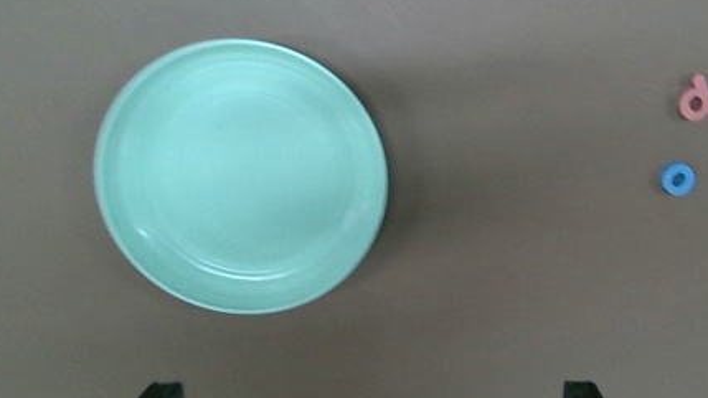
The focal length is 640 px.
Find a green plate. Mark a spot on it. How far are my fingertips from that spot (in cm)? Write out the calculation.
Where the fingertips would meet: pixel (375, 396), depth ≈ 16.4 cm
Green plate: pixel (243, 180), depth ≈ 46.4 cm
Ahead = object depth - fingertip depth = 46.4 - 16.4 = 30.0 cm
Right of the fingertips ≈ -11.5 cm
Down from the fingertips ≈ -4.3 cm
Total distance = √(ahead² + right² + down²) = √(30.0² + (-11.5)² + (-4.3)²) = 32.4 cm
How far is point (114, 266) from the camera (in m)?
0.477
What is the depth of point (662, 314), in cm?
51.9
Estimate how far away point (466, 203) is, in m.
0.485
